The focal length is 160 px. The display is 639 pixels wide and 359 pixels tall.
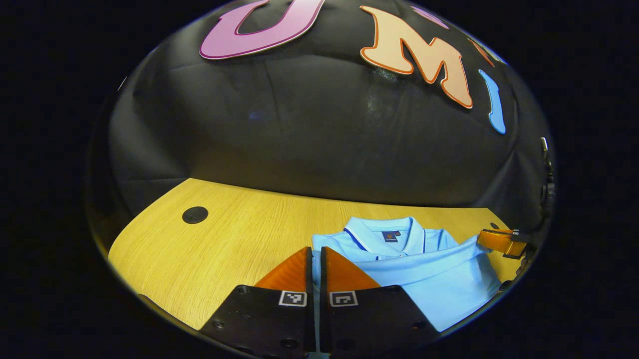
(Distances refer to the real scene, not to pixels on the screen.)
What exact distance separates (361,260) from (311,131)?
24.9cm

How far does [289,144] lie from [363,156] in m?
0.141

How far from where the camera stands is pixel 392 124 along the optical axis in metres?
0.259

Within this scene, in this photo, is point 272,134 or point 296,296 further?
point 272,134

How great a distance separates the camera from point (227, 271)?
14.8cm

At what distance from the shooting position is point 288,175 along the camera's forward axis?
1.047 feet

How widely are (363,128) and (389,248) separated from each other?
237 mm

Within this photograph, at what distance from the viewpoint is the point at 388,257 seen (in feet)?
0.651

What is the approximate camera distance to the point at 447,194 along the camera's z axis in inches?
13.55

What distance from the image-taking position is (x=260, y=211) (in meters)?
0.290

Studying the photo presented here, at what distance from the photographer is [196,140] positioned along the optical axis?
10.42 inches

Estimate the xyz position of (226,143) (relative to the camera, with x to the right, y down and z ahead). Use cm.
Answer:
(-18.6, -8.9, 27.6)

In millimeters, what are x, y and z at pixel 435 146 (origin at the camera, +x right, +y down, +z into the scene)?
(259, -91, 277)

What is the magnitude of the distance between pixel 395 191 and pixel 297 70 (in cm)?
34.8

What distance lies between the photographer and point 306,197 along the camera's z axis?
1.168ft

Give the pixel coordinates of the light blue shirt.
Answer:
(429, 279)

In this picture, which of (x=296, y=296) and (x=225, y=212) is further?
(x=225, y=212)

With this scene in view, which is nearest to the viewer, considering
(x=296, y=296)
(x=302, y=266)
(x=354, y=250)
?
(x=296, y=296)
